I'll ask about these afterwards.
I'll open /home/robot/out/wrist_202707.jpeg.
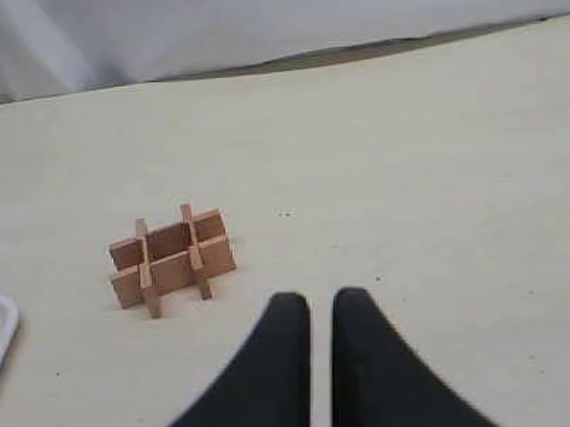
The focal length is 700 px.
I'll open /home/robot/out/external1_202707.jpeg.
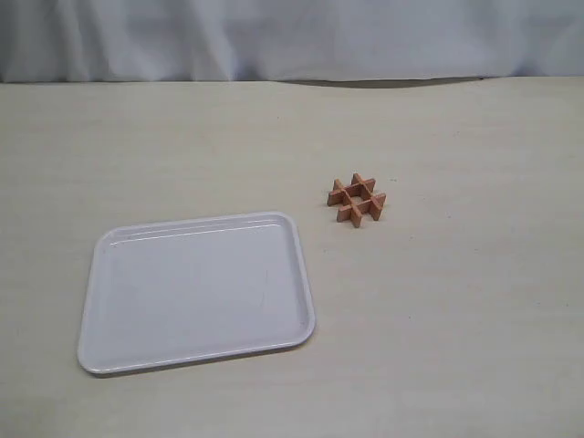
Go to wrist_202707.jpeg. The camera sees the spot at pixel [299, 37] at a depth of sixty-four centimetres.
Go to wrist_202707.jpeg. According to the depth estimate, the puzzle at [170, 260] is forty-three centimetres from the camera.
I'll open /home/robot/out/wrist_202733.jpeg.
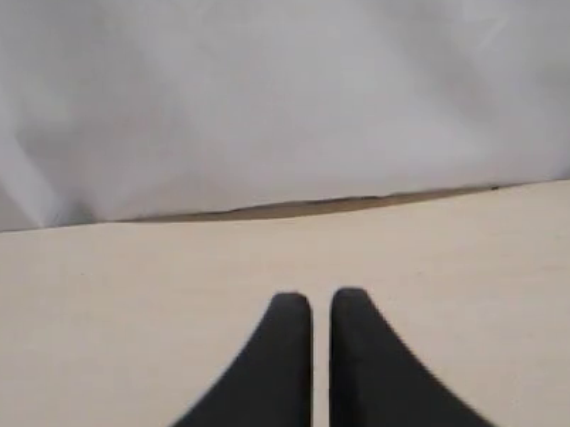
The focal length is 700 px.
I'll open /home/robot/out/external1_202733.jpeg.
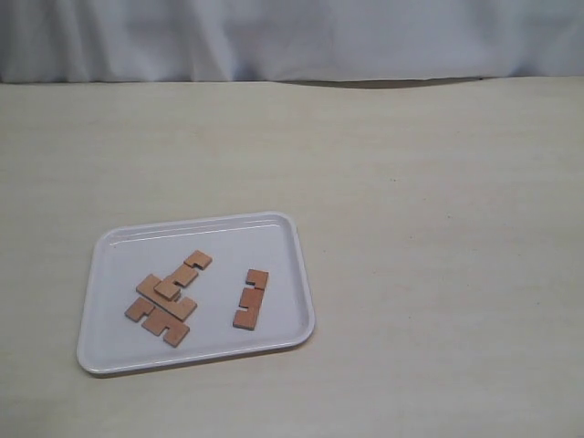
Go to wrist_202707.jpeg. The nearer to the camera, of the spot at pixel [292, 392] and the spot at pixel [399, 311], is the spot at pixel [292, 392].
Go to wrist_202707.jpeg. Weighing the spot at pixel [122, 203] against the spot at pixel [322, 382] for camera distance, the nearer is the spot at pixel [322, 382].
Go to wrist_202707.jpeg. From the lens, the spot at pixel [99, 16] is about sixty-six centimetres away.
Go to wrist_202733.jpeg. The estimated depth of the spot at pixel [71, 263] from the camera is sixty-seven centimetres.
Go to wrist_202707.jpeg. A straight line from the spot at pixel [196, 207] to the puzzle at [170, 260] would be eight centimetres long.
